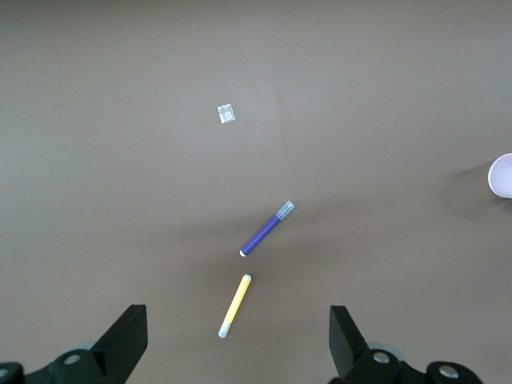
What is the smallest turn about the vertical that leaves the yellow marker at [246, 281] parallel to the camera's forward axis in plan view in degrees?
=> 23
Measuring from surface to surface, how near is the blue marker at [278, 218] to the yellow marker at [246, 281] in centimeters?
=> 3.6
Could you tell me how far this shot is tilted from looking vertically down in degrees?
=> 7
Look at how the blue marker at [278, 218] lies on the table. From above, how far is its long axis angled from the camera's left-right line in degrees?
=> 45
